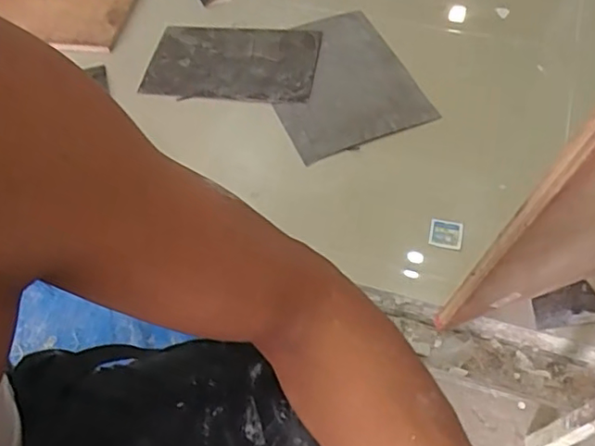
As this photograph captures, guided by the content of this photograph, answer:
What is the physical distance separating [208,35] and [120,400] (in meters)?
0.921

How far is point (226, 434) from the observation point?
41.2 cm

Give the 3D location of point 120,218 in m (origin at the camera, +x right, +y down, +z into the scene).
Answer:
(-0.072, -0.002, 0.243)

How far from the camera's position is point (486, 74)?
130.1cm

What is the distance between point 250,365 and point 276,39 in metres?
0.897

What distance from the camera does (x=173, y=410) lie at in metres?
0.433

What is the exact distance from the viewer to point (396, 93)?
112.6 centimetres

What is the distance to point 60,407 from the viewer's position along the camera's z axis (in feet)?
1.580

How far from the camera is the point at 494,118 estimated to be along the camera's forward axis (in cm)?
135.7

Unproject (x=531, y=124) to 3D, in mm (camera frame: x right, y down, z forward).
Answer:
(521, -220, 1329)

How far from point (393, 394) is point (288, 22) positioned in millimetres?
1058

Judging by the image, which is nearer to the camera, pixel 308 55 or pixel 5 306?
pixel 5 306

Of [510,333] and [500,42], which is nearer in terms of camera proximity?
[510,333]

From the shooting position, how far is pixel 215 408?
1.388ft

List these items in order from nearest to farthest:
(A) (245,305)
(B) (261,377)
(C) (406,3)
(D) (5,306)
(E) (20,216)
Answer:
(E) (20,216) < (D) (5,306) < (A) (245,305) < (B) (261,377) < (C) (406,3)

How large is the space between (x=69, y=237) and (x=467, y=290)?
55.9 cm

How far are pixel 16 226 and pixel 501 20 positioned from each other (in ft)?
4.026

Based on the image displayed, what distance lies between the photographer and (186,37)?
122.4cm

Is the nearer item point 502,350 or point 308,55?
point 502,350

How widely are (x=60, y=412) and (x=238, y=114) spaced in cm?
71.3

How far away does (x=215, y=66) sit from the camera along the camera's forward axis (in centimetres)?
117.4

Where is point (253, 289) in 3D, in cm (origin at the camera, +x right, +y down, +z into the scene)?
(-2.3, 3.5, 31.6)

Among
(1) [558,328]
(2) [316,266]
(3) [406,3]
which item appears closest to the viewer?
(2) [316,266]
